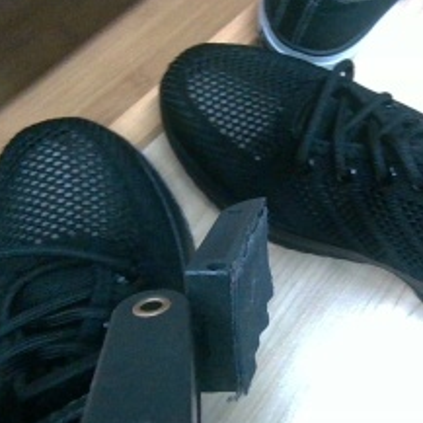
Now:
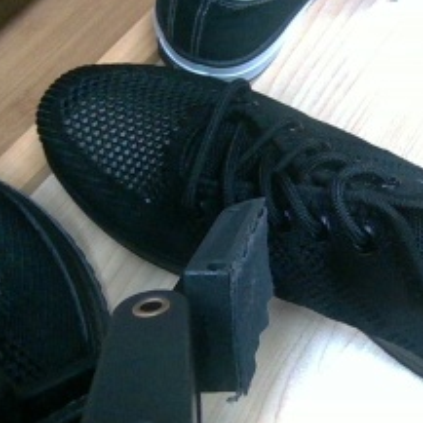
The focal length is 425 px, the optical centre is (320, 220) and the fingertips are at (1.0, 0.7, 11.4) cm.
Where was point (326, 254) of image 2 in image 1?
out of view
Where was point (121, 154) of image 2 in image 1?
[237, 118]
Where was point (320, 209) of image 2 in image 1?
out of view
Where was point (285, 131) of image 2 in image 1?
[383, 107]
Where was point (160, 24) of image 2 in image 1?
[267, 14]
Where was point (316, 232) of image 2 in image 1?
[420, 185]
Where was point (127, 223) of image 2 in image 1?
[232, 178]
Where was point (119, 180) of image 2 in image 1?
[232, 139]
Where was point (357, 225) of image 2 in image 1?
out of view
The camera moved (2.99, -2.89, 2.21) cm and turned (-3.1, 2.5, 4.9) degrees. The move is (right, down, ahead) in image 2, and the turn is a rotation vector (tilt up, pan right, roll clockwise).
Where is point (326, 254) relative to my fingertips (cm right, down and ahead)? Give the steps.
In image 1: out of view, so can't triangulate
Estimated depth ≈ 14.3 cm
Right of the camera = (x - centre x) · depth / focal length = (326 - 320) · 14.3 / 425 = 0.2 cm
Down from the camera = (y - centre y) · depth / focal length = (254 - 220) · 14.3 / 425 = 1.1 cm
Offset = (right, down, depth) - fingertips = (0.2, 1.1, 14.3) - (1.0, 0.7, 11.4) = (-0.8, 0.4, 2.9) cm
If I closed now, would that point be between the fingertips? no
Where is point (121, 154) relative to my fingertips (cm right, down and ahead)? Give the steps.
In image 1: (237, 118)
Lens distortion: small
Corrected for the turn = (237, 118) rotated by (3.1, -2.5, -4.9) degrees = (207, 101)
Parallax in x = 207 - 121 = 86 px
Pixels from centre = 207 - 320 = -113 px
Depth = (focal length · move right - pixels from centre · move ahead) / parallax = (425 · 2.99 - (-113) · 2.21) / 86 = (1270.75 - (-249.73)) / 86 = 1520.48 / 86 = 17.7 cm
Right of the camera = (x - centre x) · depth / focal length = (121 - 320) · 17.7 / 425 = -8.3 cm
Down from the camera = (y - centre y) · depth / focal length = (154 - 220) · 17.7 / 425 = -2.7 cm
Offset = (right, down, depth) - fingertips = (-8.3, -2.7, 17.7) - (1.0, 0.7, 11.4) = (-9.3, -3.4, 6.3) cm
If I closed now, would that point be between the fingertips? no
